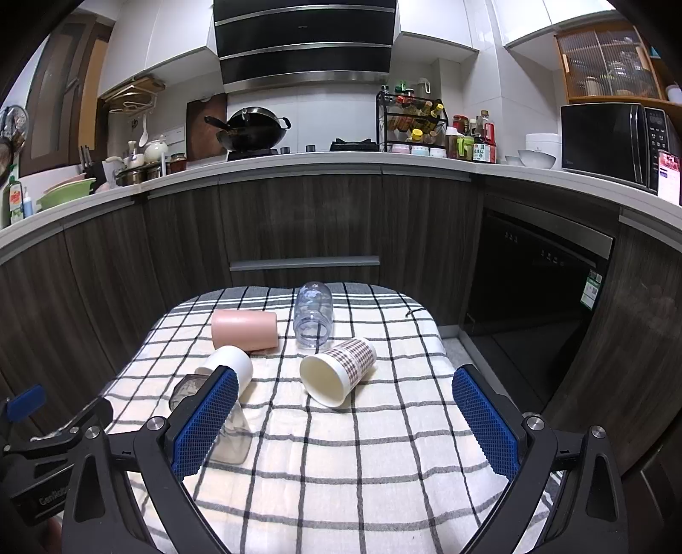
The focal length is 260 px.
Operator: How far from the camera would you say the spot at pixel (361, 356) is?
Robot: Approximately 13.3 inches
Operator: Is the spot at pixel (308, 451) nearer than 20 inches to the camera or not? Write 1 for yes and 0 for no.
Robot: 1
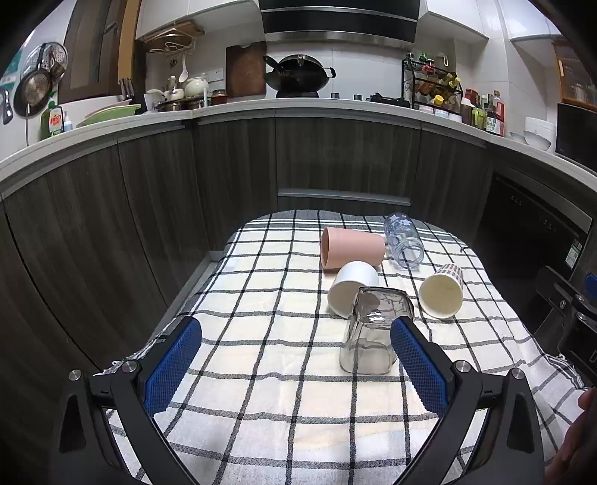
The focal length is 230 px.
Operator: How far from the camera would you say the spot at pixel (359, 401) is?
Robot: Approximately 7.9 inches
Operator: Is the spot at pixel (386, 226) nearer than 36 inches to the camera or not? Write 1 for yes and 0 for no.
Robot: 1
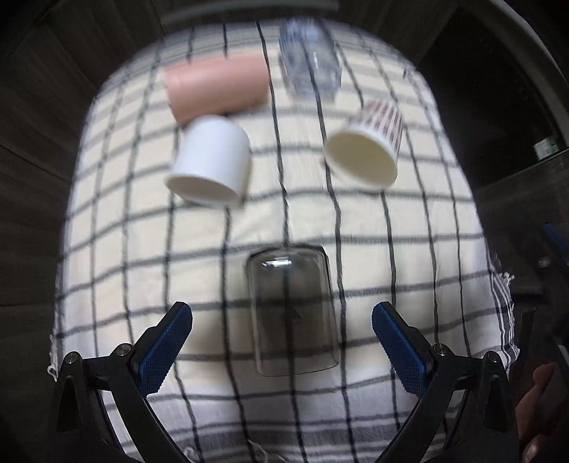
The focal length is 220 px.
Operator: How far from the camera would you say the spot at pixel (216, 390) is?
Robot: Approximately 7.2 inches
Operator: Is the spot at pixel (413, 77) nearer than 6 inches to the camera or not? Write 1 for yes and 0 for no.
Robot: 0
